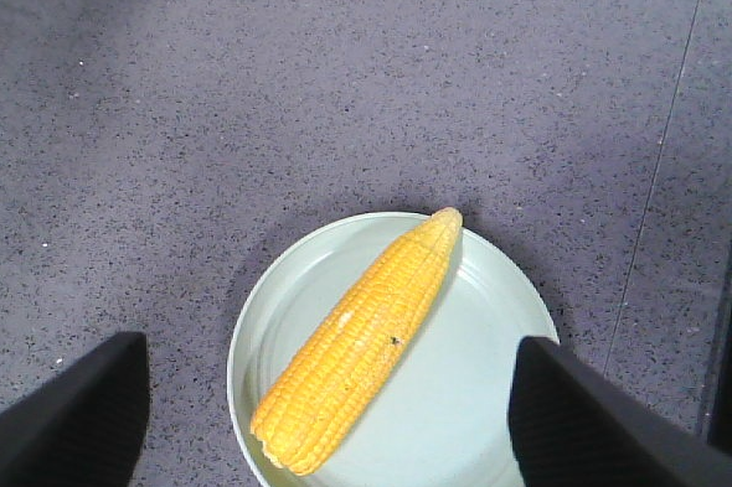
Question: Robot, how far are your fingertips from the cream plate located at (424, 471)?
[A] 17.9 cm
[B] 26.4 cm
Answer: [B]

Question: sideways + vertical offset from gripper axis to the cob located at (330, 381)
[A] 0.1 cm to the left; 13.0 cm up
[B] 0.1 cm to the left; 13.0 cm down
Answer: [B]

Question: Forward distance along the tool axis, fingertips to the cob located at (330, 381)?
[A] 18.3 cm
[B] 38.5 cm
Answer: [A]

